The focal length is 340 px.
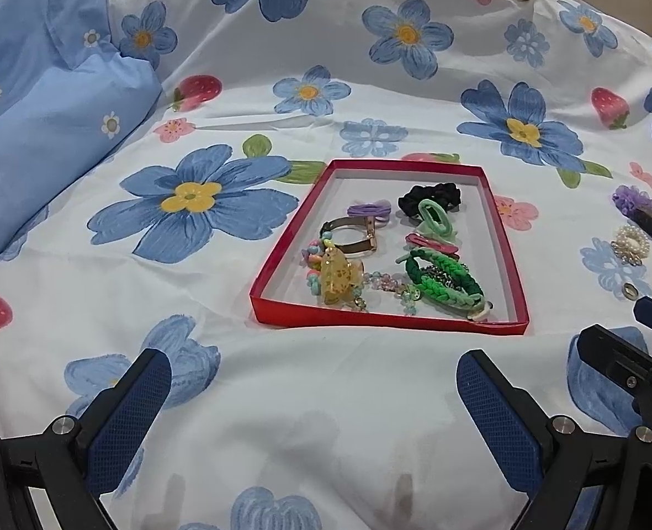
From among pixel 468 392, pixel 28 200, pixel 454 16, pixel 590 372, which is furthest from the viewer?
pixel 454 16

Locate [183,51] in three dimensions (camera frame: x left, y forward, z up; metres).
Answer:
(0.283, 0.541, 0.427)

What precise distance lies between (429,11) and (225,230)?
54.0 centimetres

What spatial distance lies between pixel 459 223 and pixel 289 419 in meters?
0.277

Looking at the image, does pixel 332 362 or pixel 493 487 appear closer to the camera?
pixel 493 487

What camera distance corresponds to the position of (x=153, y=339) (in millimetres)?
210

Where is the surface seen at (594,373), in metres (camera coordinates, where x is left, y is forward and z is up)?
(-0.182, 0.168, -0.074)

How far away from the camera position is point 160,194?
1.293ft

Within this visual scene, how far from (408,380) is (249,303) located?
0.474 feet

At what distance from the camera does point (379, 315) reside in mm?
219

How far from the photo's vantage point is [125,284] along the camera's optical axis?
253 millimetres

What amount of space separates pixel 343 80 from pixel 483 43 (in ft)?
0.960

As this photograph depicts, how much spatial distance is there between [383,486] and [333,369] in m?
0.070

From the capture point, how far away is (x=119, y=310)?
0.228 m

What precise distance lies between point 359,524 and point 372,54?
644 millimetres

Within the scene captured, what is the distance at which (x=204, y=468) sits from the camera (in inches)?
5.13

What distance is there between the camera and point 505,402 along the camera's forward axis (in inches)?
3.10

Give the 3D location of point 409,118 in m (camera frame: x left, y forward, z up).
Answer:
(-0.146, 0.537, 0.251)

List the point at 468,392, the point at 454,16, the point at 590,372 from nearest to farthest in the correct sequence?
the point at 468,392, the point at 590,372, the point at 454,16

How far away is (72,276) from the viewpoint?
247 mm

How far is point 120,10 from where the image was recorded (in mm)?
486

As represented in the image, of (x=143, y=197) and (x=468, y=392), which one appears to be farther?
(x=143, y=197)

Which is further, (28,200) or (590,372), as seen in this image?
(28,200)
